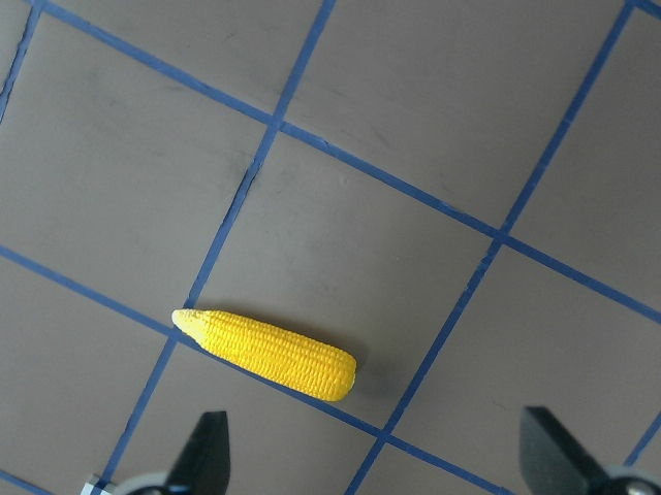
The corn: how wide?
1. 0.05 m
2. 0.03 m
1
